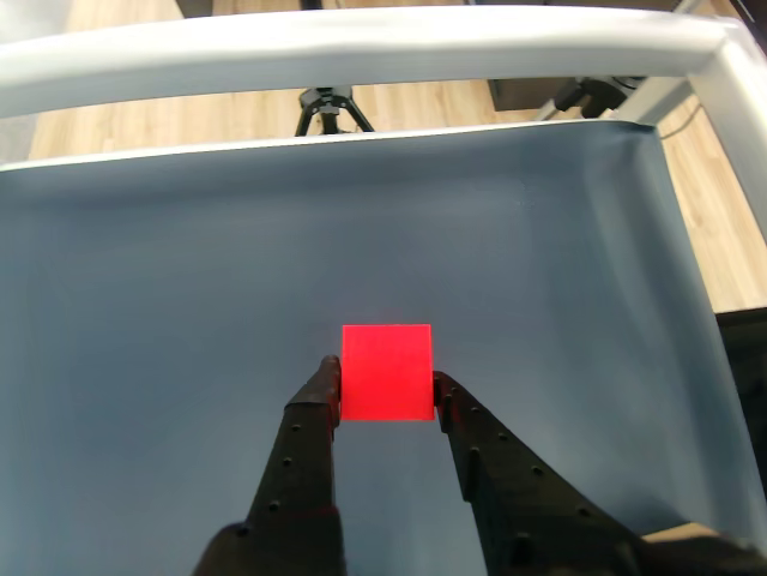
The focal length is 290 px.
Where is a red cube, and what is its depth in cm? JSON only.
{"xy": [386, 372], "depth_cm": 11.9}
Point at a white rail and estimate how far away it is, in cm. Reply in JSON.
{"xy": [360, 54], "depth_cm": 17.9}
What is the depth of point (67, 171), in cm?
24.5
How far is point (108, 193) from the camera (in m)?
0.242
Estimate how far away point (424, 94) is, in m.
1.163
